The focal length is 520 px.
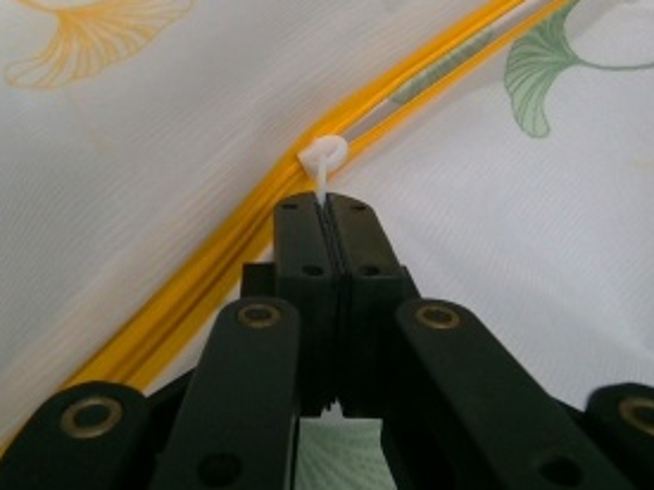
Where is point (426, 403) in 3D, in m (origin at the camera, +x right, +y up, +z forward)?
(0.012, -0.019, 0.062)

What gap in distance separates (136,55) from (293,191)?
0.044 m

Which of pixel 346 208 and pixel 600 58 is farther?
pixel 600 58

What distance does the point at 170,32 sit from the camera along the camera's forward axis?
107 millimetres

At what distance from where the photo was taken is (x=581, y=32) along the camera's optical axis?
0.167 meters

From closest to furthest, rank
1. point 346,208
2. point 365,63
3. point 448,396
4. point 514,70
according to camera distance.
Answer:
1. point 448,396
2. point 346,208
3. point 365,63
4. point 514,70

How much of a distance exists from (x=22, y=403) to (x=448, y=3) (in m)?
0.139

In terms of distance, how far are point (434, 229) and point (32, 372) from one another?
0.301 ft

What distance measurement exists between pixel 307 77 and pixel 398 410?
0.082 m

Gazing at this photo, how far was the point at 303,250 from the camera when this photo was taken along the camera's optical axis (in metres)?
0.084

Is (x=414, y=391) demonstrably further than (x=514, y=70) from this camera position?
No

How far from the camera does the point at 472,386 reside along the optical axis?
59 millimetres

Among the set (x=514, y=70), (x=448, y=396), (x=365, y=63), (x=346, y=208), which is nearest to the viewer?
(x=448, y=396)

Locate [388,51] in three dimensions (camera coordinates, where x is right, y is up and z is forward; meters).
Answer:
(0.016, 0.050, 0.135)

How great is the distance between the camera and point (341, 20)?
12.6cm

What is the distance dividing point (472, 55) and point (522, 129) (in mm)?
25

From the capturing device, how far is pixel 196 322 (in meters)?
0.104

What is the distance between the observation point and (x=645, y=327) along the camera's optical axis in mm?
148

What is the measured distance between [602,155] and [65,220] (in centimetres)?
14.3

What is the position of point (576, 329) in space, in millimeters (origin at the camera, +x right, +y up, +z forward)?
(66, -22, 143)

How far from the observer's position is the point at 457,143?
0.138m

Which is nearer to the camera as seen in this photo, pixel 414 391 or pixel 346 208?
pixel 414 391

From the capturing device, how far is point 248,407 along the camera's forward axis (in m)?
0.054
